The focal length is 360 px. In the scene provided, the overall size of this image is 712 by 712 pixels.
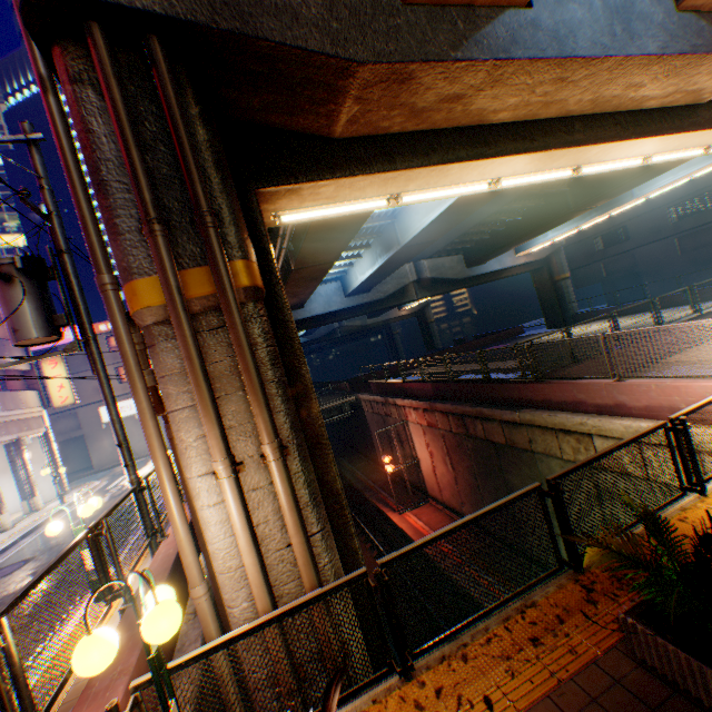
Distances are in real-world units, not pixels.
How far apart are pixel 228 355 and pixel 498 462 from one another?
495 inches

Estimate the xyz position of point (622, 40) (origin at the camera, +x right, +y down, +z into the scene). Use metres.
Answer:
(4.29, -5.08, 5.73)

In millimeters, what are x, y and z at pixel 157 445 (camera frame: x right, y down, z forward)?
(-2432, 1097, 4359)

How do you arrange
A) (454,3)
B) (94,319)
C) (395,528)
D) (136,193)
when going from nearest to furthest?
(136,193)
(454,3)
(395,528)
(94,319)

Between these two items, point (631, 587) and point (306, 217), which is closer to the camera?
point (631, 587)

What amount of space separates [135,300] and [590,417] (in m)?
10.4

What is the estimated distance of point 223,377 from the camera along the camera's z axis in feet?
13.9

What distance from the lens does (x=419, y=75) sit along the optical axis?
4805mm

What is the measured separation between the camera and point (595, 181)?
18859 millimetres

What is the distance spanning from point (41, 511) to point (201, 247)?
79.0ft

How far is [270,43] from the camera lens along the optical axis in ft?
13.3

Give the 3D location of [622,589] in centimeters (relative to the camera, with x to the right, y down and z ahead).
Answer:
(306, 267, 408)

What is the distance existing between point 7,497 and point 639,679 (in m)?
31.0

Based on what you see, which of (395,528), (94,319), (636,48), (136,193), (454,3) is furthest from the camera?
(94,319)

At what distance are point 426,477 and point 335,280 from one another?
50.2 feet

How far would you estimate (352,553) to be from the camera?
210 inches

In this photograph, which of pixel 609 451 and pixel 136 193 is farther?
pixel 609 451

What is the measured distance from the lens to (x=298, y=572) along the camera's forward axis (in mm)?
4332

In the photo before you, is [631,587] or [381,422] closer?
[631,587]

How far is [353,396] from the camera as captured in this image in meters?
29.7

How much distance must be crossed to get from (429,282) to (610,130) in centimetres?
2322

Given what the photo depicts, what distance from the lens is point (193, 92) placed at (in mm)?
4266

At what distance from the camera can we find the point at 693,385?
23.7 feet
